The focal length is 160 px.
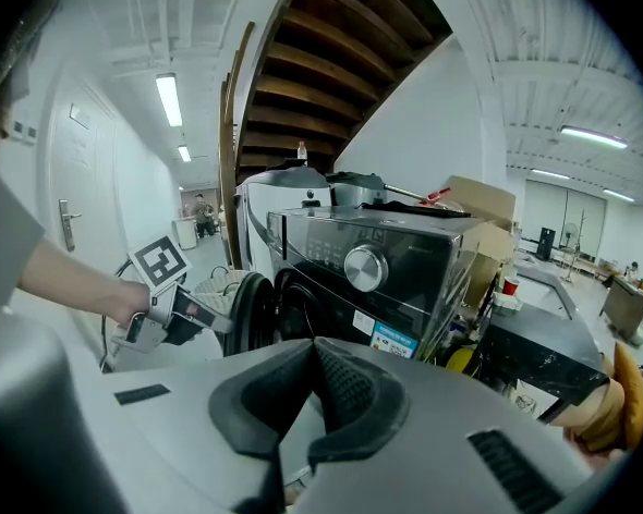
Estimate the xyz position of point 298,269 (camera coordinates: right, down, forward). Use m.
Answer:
(-0.060, 0.032, 0.419)

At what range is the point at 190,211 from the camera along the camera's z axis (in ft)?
10.66

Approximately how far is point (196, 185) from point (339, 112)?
3710mm

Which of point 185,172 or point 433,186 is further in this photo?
point 185,172

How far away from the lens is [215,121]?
212.5 cm

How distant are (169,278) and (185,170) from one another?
4.57 metres

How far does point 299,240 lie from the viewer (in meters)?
0.38

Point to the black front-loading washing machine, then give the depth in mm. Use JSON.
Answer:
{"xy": [384, 264], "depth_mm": 208}

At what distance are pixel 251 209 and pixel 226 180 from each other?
94.9 cm

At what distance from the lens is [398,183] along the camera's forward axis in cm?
149.1

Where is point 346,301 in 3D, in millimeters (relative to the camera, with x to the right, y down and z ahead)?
(44, 79, 288)

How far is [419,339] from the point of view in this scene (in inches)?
7.49

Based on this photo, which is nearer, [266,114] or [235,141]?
[266,114]

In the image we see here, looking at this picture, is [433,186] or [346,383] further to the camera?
[433,186]

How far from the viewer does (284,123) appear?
1.24 m

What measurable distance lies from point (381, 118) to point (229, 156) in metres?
1.64

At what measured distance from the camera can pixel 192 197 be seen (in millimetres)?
3198

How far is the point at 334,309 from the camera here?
32.3 centimetres
